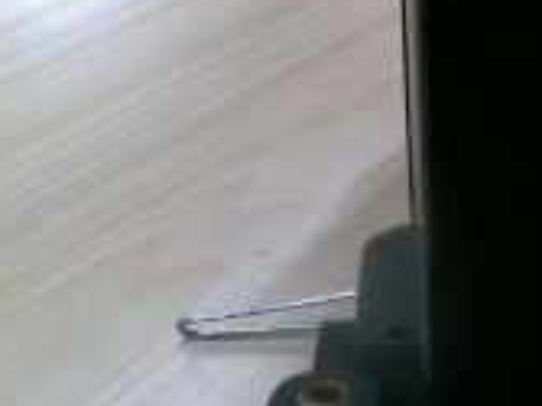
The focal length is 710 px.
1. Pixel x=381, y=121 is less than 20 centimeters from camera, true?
No.
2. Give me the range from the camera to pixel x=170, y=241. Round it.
Depth: 25 centimeters.
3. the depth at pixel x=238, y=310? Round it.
That's 23 centimeters.
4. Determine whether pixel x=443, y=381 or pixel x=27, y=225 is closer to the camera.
Pixel x=443, y=381 is closer.
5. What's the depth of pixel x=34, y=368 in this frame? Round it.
Estimated at 22 centimeters.
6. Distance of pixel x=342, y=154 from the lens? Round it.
Pixel x=342, y=154 sits about 27 centimeters away.
